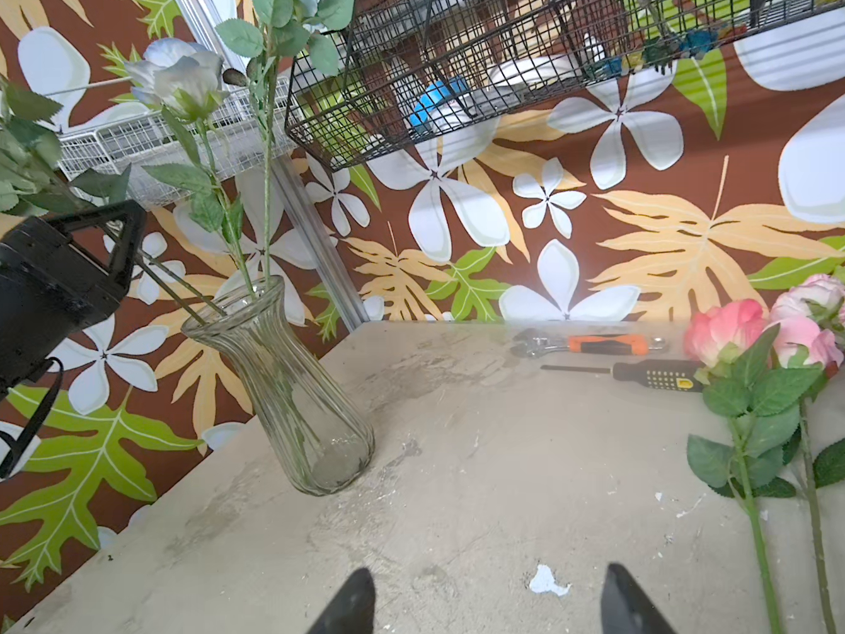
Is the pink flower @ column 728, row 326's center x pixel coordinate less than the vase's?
no

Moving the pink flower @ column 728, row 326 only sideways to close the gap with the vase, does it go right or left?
left

